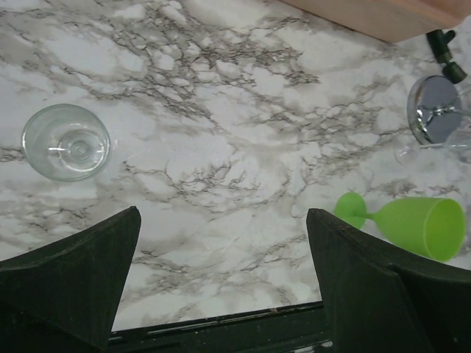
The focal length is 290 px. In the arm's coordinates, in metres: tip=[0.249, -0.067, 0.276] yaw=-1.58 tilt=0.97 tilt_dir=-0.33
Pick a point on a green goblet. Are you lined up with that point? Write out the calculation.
Green goblet: pixel (425, 226)
Where the gripper would land if it went straight down: (154, 198)
Gap right in the image ~ 0.301 m
Gap up in the image ~ -0.035 m
Image right, in the arm's axes = (cos(yaw), sin(yaw)) = (cos(-1.58), sin(-1.58)) = (-0.009, -1.000)
Image up, in the arm's axes = (-sin(yaw), cos(yaw)) = (1.000, -0.009)
Move = gap right * image right + gap up * image up = 0.301 * (-0.009, -1.000) + (-0.035) * (1.000, -0.009) = (-0.038, -0.301) m
Target = tip + move = (0.249, -0.067) + (-0.038, -0.301) = (0.211, -0.368) m
Distance to move = sqrt((-0.038)**2 + (-0.301)**2) = 0.303 m
Lined up (within 0.02 m)? 0.303 >= 0.02, so no
